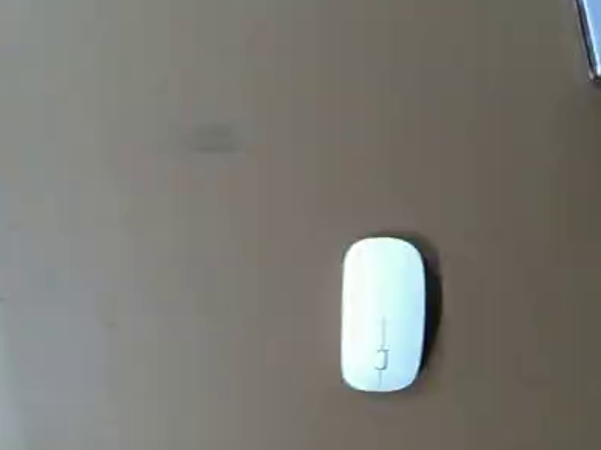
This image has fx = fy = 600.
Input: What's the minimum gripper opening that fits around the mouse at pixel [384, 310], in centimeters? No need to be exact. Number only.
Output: 6
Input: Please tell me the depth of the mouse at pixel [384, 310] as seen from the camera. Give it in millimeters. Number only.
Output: 418
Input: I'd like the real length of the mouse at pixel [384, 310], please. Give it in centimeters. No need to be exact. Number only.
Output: 11
